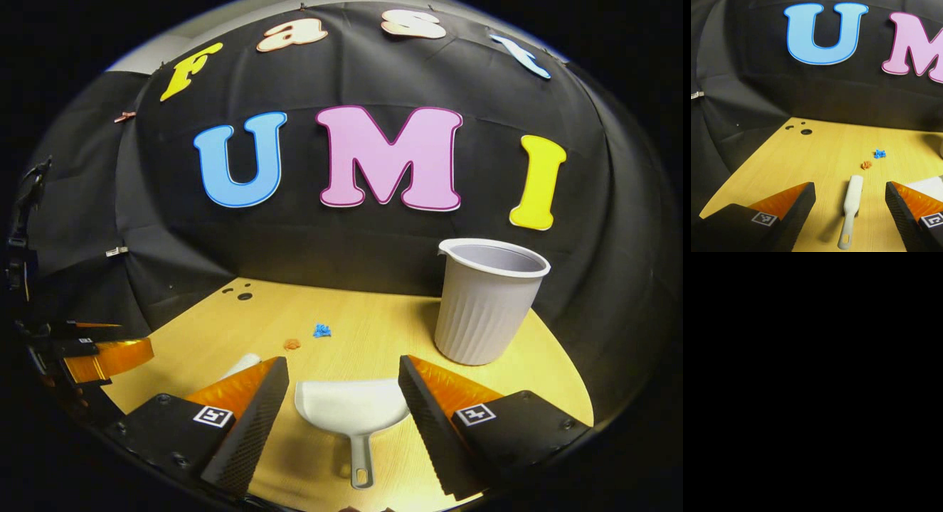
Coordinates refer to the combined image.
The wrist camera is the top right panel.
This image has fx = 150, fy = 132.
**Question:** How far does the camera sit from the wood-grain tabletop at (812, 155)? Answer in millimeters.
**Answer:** Around 538 mm

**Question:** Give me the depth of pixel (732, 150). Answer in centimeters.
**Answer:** Around 67.8 cm

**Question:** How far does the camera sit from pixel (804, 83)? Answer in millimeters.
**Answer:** Around 637 mm

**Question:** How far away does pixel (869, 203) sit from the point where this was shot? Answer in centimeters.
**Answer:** Around 33.0 cm

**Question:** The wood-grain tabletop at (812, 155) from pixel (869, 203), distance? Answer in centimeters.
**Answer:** Around 27.9 cm

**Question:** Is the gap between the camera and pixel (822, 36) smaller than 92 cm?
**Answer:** Yep

